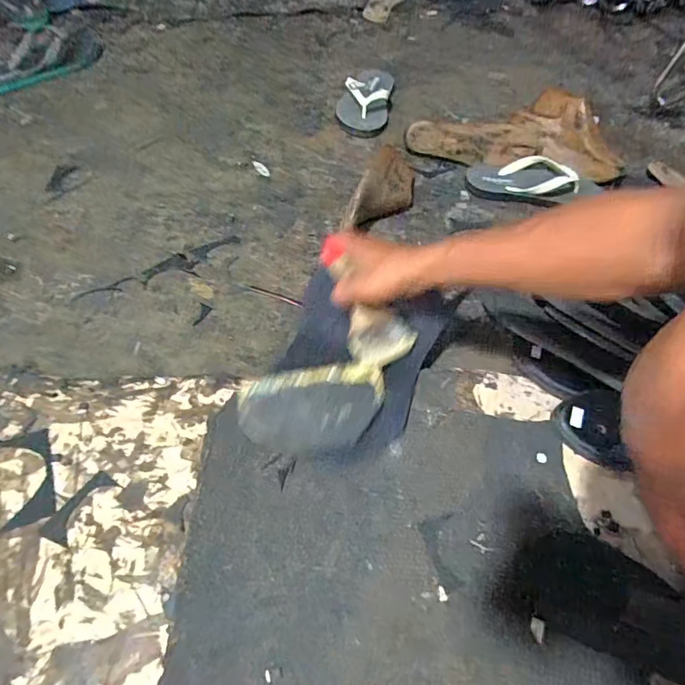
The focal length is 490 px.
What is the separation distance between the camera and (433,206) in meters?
0.856

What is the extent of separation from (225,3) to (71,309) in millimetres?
1092

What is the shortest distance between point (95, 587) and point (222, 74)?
103.0cm

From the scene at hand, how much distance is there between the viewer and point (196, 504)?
509mm

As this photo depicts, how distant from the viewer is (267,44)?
1186 millimetres

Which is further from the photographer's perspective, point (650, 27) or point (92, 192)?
point (650, 27)

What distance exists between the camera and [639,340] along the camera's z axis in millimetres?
603

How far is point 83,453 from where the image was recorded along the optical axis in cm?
52.9

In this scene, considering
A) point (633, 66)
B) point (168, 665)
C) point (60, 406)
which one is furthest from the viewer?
point (633, 66)

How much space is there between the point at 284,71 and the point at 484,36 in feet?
1.867

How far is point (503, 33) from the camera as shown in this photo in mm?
1323

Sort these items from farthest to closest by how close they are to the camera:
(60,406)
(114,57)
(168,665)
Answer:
(114,57) → (60,406) → (168,665)

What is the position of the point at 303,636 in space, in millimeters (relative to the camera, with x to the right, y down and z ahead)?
(-36, 270, 451)

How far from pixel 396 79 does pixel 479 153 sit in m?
0.361

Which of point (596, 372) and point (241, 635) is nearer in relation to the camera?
point (241, 635)

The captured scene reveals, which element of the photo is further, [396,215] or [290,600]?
[396,215]

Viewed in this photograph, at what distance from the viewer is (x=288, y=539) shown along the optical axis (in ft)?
1.635

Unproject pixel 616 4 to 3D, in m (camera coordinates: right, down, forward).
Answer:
(0.756, -0.932, 1.353)

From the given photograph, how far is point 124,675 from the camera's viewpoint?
1.390 ft

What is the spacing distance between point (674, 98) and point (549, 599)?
115.0 centimetres

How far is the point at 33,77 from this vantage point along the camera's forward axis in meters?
1.028

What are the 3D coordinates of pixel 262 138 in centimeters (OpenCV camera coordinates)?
(-15.3, -38.9, 93.4)

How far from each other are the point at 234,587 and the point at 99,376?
302 mm
